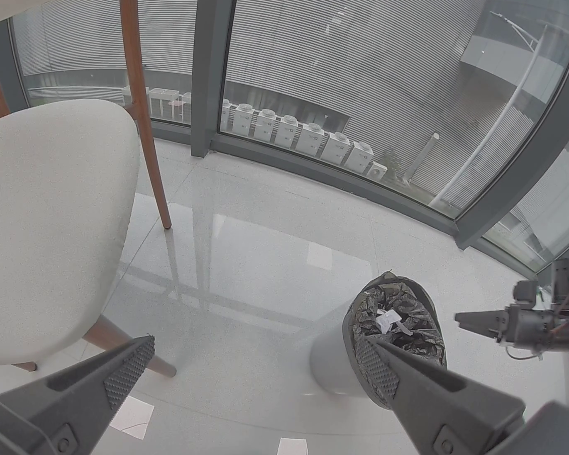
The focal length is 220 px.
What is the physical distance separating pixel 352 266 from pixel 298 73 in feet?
2.407

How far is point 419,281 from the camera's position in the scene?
79.7 centimetres

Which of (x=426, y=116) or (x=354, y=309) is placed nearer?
(x=354, y=309)

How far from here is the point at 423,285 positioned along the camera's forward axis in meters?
0.790

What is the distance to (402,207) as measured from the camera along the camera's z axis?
102.8 cm

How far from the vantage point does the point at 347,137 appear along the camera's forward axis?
906 millimetres

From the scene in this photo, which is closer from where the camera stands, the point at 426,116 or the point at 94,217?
the point at 94,217

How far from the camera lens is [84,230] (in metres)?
0.111

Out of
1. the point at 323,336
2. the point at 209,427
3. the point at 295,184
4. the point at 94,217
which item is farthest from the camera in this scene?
the point at 295,184

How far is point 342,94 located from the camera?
30.36 inches

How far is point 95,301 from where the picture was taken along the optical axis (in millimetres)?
103

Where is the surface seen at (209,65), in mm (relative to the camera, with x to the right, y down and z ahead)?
(-230, -548, 597)

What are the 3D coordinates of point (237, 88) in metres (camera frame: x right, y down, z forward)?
(-0.173, -0.567, 0.779)

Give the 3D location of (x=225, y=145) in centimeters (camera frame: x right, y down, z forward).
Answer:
(-24.7, -36.2, 88.9)

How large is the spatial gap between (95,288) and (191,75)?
90.6 centimetres

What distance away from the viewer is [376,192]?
3.281 feet

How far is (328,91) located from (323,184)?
0.395 meters

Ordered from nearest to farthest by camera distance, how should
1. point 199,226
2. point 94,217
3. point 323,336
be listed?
point 94,217, point 323,336, point 199,226

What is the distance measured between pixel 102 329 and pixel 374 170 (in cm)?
110.9

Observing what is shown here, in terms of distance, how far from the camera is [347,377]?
1.179 feet

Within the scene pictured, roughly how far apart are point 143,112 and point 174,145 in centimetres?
62.3

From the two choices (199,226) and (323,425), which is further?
(199,226)

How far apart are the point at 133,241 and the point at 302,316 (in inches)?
21.16
